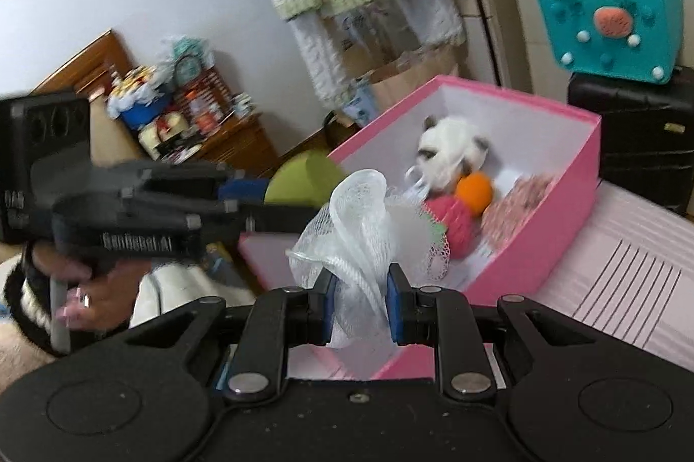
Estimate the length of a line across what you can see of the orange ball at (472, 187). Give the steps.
Physical span ≈ 4.0 cm
Opposite edges: (463, 176), (488, 206)
Span in the image = √((488 - 463)² + (206 - 176)²) = 39 px
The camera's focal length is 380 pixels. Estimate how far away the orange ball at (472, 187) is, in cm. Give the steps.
Distance from the camera = focal length × physical span / span in the image = 380 × 4.0 / 39 = 39.0 cm
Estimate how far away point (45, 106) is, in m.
0.163
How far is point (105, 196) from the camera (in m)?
0.171
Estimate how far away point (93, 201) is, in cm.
16.3
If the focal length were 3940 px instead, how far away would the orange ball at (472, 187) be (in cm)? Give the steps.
Distance from the camera = focal length × physical span / span in the image = 3940 × 4.0 / 39 = 404.1 cm
